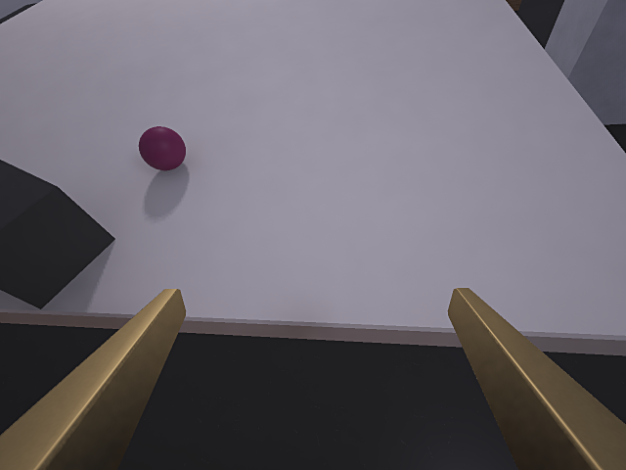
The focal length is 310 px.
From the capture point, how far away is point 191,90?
16.79 inches

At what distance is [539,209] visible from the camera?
0.739ft

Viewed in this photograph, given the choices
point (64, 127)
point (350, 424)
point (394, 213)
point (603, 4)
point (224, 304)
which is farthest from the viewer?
point (603, 4)

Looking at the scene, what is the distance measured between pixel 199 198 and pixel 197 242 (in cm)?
5.3

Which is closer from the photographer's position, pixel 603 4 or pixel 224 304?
pixel 224 304

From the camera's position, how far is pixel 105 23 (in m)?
0.698

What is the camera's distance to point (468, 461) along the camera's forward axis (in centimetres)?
65.7

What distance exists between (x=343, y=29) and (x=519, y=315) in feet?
1.559

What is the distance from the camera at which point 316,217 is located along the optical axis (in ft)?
0.826

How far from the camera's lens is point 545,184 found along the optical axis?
238 mm

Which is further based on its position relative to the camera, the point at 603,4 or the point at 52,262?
the point at 603,4

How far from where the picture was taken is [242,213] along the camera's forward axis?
26.7 cm

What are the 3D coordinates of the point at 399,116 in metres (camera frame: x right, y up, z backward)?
(0.090, 0.124, -0.319)

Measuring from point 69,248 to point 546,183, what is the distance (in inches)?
14.80

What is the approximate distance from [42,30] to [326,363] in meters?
1.086

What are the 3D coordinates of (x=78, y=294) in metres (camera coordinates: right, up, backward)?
(-0.184, -0.047, -0.240)

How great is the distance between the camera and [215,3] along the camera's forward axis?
663 mm
